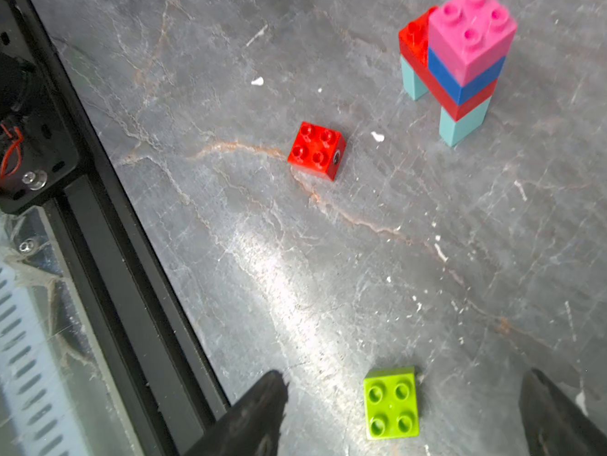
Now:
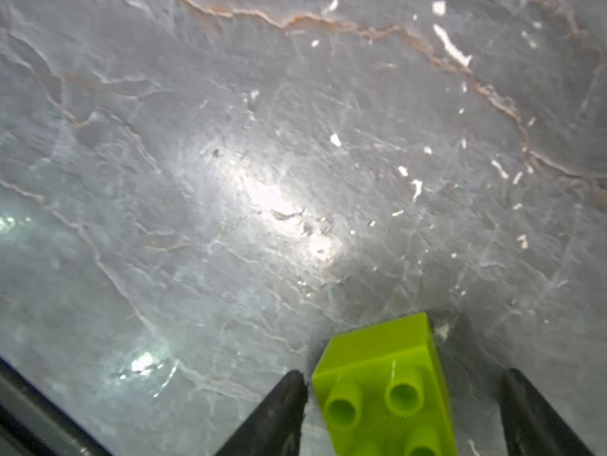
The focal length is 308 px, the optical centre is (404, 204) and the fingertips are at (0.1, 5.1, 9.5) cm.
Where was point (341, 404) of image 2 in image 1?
[373, 392]
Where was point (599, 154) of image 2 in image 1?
[495, 307]
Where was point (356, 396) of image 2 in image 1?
[381, 388]
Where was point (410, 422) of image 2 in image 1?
[401, 405]
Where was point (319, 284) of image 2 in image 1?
[368, 343]
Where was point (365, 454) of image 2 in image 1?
[380, 416]
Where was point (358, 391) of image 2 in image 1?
[382, 387]
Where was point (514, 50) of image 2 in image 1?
[464, 259]
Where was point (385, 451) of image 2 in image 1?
[389, 418]
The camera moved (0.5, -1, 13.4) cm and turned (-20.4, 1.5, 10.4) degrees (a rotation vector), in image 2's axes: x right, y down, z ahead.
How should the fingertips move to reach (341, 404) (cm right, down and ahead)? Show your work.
Same point in image 1: (373, 392)
Lens distortion: small, but non-square pixels can throw off triangulation
Depth by eye ≈ 8.0 cm
Right of the camera ≈ -1.7 cm
Down from the camera ≈ 4.8 cm
Offset = (right, down, depth) - fingertips = (-1.7, 4.8, 8.0) - (0.1, 5.1, 9.5) = (-1.8, -0.3, -1.5) cm
Would closing now pinch that exact spot? yes
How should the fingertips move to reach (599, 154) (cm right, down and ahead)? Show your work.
Same point in image 1: (495, 307)
Lens distortion: small
Without the rotation = (495, 307) rotated by (20.4, -1.5, -10.4) degrees = (489, 178)
Parallax in x = 489 - 599 = -110 px
Pixels from centre = 489 - 404 = 85 px
Depth = (focal length · move right - pixels from centre · move ahead) / parallax = (308 · 0.5 - 85 · 13.4) / (-110) = (154 - 1139) / (-110) = -985 / (-110) = 9.0 cm
Right of the camera ≈ 5.7 cm
Down from the camera ≈ -1.3 cm
Offset = (right, down, depth) - fingertips = (5.7, -1.3, 9.0) - (0.1, 5.1, 9.5) = (5.6, -6.4, -0.5) cm
Would closing now pinch that exact spot? no
